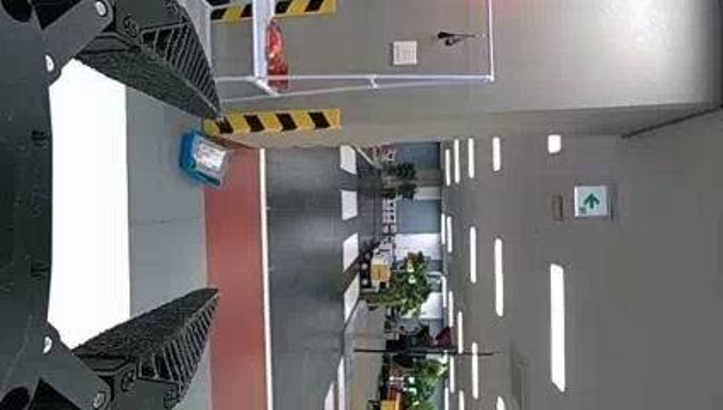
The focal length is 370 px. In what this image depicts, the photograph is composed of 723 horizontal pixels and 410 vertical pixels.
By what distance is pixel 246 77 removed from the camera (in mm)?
1693

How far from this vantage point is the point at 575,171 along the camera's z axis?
333.8cm

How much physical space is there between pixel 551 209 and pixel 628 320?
1550 mm

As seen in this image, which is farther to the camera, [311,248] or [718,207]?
[311,248]

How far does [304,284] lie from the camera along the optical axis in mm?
4146

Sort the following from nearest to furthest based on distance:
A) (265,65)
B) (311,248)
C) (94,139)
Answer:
(94,139) → (265,65) → (311,248)

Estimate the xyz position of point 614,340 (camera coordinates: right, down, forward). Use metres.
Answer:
(1.905, 1.034, 2.752)

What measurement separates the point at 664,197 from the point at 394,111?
1710 mm

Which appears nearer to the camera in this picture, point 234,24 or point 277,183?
point 234,24

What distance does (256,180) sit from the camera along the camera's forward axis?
2.906 metres

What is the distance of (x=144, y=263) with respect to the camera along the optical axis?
1.612 meters

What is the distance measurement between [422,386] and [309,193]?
32.378 feet

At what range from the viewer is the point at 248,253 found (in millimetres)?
2703

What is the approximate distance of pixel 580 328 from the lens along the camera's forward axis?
3298 mm

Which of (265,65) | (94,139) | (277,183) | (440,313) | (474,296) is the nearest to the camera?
(94,139)

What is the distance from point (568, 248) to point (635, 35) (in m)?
2.200

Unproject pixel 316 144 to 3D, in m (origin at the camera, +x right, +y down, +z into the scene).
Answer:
(-0.330, -0.430, 2.692)

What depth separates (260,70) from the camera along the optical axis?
174.2 cm

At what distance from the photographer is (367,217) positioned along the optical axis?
10.559 meters

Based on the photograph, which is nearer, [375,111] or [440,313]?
[375,111]

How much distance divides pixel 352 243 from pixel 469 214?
2979mm

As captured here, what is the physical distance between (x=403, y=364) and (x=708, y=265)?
12.226 m

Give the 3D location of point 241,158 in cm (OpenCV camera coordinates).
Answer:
(-85.9, -32.4, 263.4)
